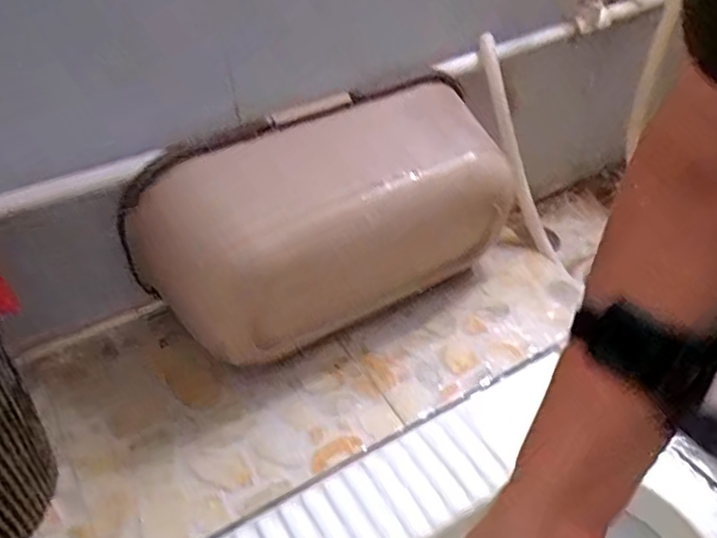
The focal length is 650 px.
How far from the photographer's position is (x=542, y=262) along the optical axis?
2.735 feet

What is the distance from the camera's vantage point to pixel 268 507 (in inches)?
23.36

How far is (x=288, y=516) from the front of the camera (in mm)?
584

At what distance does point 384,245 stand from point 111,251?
0.295 meters

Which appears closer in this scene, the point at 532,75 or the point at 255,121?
the point at 255,121

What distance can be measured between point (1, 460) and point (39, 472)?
0.055 m

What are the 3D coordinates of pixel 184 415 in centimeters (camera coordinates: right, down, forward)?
(-17.7, 14.9, 66.5)

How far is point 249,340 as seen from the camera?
631mm

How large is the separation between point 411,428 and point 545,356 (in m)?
0.171

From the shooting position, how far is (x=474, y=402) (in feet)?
2.203

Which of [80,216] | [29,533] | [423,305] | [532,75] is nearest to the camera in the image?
[29,533]

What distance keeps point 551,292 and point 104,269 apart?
515 mm

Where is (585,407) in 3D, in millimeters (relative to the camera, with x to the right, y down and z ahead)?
(122, 74, 347)

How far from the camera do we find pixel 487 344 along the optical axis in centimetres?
72.1

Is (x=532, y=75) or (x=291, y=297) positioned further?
(x=532, y=75)

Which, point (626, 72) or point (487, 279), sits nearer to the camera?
point (487, 279)

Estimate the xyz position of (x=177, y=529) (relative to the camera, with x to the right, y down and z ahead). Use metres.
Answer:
(-0.161, 0.231, 0.577)

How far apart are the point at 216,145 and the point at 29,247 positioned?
8.24 inches

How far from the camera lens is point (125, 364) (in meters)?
0.707

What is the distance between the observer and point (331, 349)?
71.7 centimetres

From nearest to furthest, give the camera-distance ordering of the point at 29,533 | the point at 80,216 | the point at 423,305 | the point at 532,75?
the point at 29,533 → the point at 80,216 → the point at 423,305 → the point at 532,75

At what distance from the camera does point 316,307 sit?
662mm

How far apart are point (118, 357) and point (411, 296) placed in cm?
33.2
